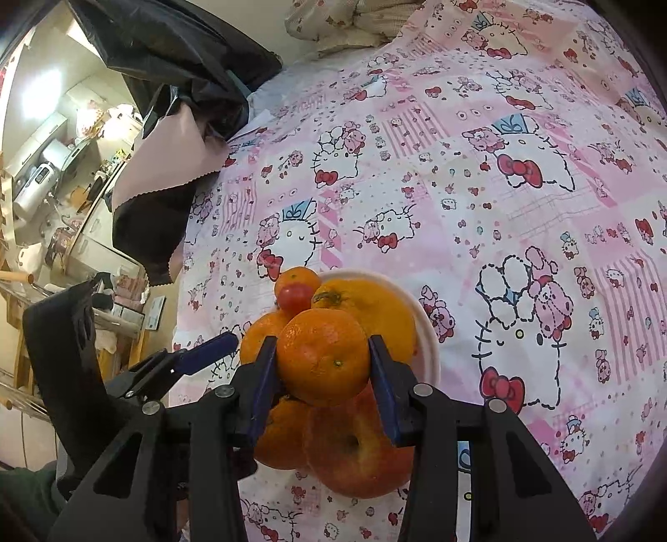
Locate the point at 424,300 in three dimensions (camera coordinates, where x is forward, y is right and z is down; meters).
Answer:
(0.220, 0.092, 0.022)

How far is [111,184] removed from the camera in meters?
1.914

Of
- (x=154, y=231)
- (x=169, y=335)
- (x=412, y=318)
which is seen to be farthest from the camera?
(x=169, y=335)

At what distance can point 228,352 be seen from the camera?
201 mm

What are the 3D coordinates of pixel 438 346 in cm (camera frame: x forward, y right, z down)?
(19.7, 9.8, 5.9)

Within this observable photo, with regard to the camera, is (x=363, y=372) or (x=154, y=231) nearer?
(x=363, y=372)

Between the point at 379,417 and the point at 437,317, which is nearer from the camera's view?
the point at 379,417

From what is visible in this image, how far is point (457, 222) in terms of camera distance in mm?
230

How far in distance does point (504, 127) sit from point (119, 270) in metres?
2.640

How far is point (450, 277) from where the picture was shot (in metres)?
0.215

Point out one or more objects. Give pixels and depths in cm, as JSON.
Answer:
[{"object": "apple", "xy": [358, 450], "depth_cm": 11.6}, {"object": "small orange", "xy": [323, 355], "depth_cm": 9.9}, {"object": "plate", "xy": [429, 346], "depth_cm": 18.6}]

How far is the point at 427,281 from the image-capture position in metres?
0.225

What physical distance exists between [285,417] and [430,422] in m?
0.129

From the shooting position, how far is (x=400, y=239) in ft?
0.842

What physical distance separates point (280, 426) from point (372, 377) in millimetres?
97

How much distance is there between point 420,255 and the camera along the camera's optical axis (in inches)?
9.37

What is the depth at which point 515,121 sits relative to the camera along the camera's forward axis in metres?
0.212

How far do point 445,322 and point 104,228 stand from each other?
2790mm
